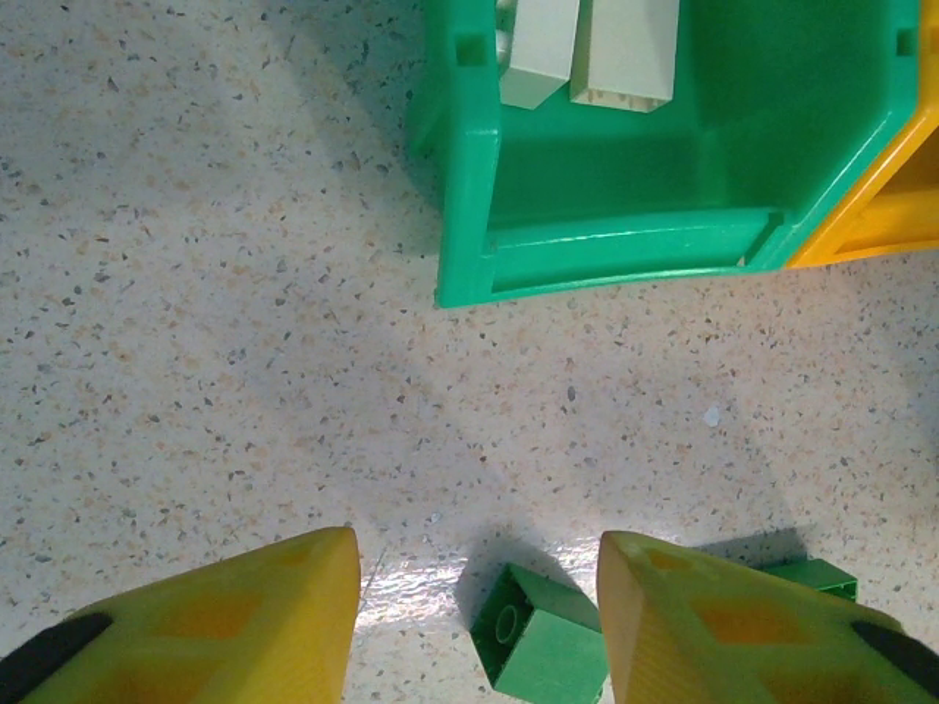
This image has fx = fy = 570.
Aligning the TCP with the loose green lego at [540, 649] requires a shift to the right.
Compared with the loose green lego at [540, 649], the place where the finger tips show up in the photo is higher.
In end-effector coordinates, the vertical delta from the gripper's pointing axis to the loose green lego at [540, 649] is 10 centimeters down.
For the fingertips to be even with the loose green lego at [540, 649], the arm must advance 6 centimeters.
